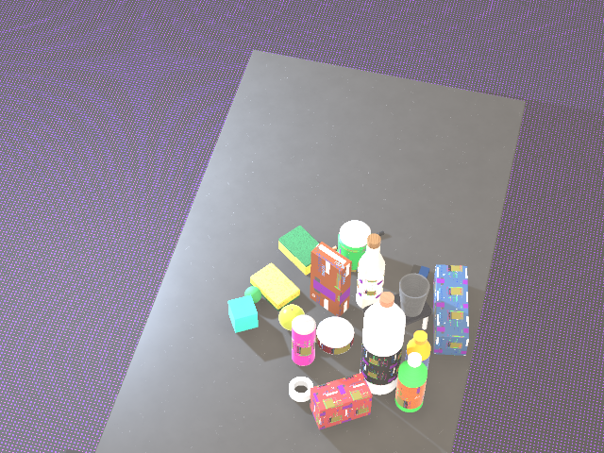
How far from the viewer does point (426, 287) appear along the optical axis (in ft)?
10.014

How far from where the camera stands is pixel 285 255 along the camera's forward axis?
10.716ft

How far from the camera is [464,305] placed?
309.5 centimetres

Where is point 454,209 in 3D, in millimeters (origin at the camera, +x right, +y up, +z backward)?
(373, 40, -3360)

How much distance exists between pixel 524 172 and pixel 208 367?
5.140ft

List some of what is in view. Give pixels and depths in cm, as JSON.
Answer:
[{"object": "sponge", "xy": [275, 286], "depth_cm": 318.0}]

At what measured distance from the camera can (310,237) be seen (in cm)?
325.5

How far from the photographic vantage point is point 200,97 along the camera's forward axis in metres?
4.441

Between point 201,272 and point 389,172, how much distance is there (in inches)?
21.79

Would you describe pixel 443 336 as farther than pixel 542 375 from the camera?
No

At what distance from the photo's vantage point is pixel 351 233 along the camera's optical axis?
317.3 cm

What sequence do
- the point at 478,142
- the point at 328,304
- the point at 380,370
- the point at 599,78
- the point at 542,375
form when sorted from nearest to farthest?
the point at 380,370 < the point at 328,304 < the point at 478,142 < the point at 542,375 < the point at 599,78

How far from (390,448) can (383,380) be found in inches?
5.80

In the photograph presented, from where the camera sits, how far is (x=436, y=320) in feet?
10.072

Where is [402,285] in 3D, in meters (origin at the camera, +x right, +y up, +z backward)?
(0.224, -0.132, -3.058)

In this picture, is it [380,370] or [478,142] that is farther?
[478,142]

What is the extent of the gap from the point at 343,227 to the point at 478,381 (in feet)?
2.744

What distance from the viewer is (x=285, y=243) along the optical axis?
324.2 cm
